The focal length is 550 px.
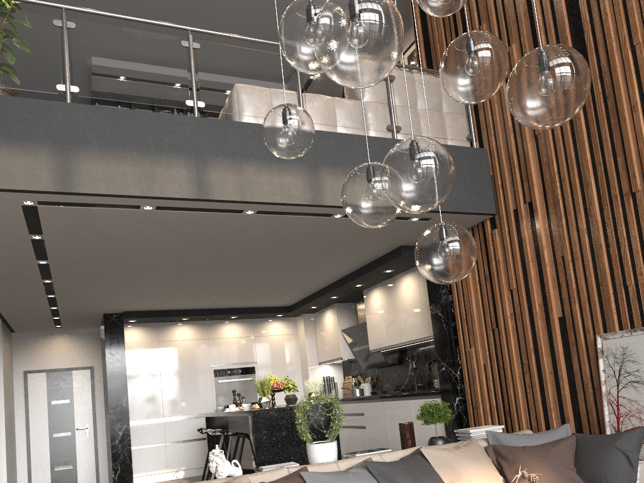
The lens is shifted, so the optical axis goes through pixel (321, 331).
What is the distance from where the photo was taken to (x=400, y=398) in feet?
20.4

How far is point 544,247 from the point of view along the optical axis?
4347mm

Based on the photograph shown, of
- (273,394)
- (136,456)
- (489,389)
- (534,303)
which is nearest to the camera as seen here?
(534,303)

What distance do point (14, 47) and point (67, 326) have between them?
17.9ft

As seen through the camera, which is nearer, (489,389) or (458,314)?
(489,389)

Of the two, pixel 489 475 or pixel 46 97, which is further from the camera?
pixel 46 97

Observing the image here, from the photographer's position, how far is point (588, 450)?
11.4 ft

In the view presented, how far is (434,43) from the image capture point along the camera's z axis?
5.56m

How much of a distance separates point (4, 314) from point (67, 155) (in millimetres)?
4343

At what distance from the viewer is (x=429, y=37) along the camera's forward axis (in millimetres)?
5632

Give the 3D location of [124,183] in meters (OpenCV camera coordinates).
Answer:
(-1.29, -0.96, 3.59)

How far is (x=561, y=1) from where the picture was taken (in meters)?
4.09

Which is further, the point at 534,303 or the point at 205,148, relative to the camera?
the point at 534,303

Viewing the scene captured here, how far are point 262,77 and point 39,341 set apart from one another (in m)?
6.16

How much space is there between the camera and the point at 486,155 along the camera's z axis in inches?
192

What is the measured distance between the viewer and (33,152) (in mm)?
3395

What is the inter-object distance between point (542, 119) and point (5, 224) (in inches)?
144

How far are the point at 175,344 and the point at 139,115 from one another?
492 cm

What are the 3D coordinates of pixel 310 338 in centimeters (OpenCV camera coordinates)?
(-19, 12, 879)

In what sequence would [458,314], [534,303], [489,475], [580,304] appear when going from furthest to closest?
[458,314], [534,303], [580,304], [489,475]

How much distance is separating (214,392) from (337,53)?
7371 mm

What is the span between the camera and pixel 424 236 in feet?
6.85

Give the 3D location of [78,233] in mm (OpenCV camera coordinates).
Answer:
(-1872, -749, 4228)
